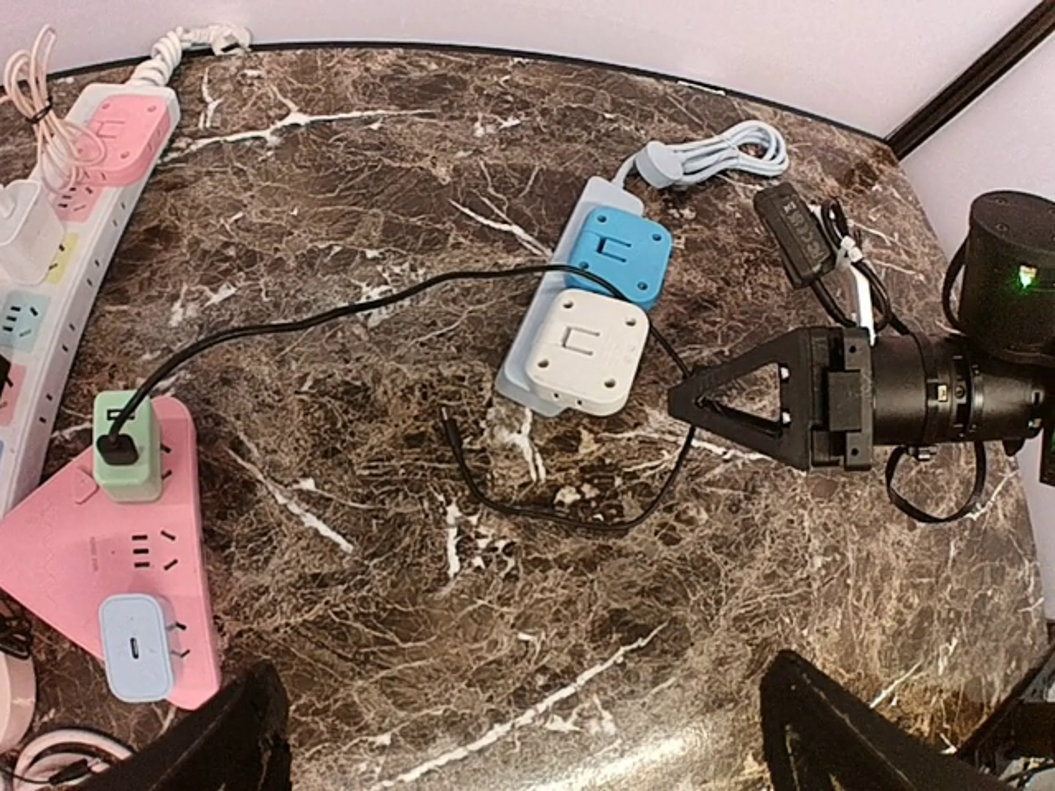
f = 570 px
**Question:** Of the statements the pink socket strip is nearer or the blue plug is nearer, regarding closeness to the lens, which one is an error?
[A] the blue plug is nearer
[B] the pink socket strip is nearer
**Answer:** [A]

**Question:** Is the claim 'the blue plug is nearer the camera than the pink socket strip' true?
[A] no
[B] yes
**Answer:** [A]

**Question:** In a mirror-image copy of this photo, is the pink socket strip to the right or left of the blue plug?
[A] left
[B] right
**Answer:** [B]

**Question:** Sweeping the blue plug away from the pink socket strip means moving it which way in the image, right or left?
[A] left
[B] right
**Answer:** [B]

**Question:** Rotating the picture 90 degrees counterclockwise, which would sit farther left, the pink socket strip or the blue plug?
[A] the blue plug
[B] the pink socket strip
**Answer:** [A]

